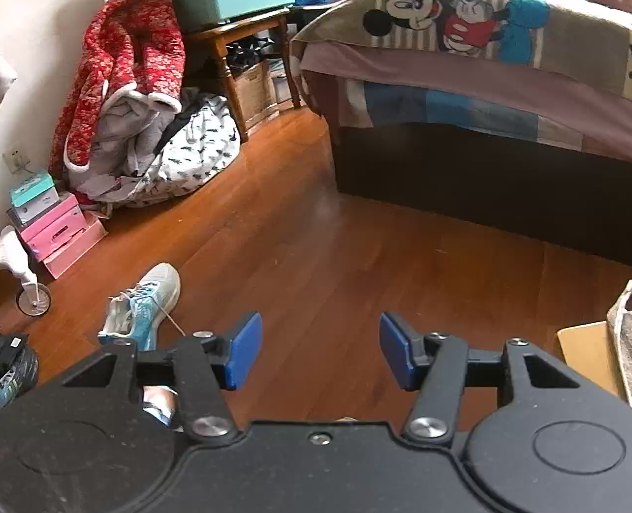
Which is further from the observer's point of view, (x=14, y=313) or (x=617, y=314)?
(x=14, y=313)

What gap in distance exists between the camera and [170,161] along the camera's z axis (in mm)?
975

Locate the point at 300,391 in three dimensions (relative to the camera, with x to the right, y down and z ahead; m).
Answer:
(-0.026, 0.222, 0.575)

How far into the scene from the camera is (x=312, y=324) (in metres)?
0.668

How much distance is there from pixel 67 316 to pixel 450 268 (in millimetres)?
905

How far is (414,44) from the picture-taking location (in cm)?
61.1

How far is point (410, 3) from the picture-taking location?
22.41 inches

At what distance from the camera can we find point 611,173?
0.523 metres

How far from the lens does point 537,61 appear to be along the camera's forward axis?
50.4 centimetres

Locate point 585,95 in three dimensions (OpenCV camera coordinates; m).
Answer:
(0.490, -0.284, 0.481)

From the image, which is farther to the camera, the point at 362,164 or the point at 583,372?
the point at 362,164

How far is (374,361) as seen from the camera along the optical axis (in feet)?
1.945

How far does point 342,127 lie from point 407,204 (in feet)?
0.788

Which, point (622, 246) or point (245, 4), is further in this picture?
point (245, 4)

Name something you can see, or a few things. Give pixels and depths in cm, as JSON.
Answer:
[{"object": "bed", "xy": [540, 80], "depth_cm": 51.9}, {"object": "small table", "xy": [240, 31], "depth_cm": 105.6}]

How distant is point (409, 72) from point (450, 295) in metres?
0.449

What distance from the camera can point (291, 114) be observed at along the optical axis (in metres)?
1.401

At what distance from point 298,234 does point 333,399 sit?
0.414 metres
